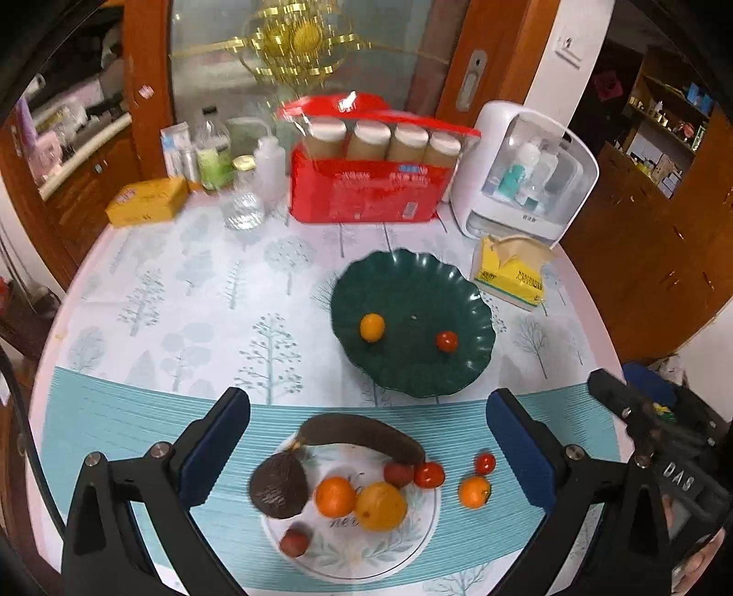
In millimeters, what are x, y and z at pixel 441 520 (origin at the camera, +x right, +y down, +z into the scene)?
(90, 245, 254)

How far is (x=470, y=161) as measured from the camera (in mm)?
463

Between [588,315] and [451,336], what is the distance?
41.3 centimetres

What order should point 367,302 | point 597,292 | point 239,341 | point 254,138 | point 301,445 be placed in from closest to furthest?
1. point 301,445
2. point 239,341
3. point 367,302
4. point 254,138
5. point 597,292

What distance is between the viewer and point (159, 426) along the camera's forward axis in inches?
10.07

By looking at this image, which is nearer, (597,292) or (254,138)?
(254,138)

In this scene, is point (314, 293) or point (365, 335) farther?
point (314, 293)

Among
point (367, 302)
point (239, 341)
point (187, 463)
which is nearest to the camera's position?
point (187, 463)

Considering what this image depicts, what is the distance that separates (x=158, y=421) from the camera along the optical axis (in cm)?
25.9

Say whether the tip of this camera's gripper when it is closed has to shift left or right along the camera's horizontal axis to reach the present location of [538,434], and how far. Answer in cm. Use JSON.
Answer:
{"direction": "right", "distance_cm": 5.7}

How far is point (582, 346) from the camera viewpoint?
0.440 m

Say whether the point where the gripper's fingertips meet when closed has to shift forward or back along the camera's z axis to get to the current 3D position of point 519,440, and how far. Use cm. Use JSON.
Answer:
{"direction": "back", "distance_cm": 5.1}

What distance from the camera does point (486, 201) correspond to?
456 mm

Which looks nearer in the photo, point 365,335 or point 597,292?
point 365,335

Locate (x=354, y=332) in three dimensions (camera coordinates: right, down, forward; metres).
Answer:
(-0.014, 0.028, 0.367)

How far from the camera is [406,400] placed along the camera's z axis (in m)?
0.338

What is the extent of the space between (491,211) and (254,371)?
478 millimetres

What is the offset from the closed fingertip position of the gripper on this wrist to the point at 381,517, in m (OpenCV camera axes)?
(0.016, 0.161, 0.084)

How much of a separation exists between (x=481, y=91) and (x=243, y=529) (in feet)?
2.766

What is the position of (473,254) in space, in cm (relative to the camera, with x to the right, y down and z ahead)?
(21.1, -10.8, 51.0)

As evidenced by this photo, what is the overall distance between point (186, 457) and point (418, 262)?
1.406 ft

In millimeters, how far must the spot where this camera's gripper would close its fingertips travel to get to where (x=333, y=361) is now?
227

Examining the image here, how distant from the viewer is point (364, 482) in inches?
10.72

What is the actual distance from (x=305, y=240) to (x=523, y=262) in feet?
1.254

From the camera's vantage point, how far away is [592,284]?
5.133 ft

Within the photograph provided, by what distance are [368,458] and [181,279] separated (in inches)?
14.91

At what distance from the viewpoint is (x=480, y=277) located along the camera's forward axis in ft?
1.477
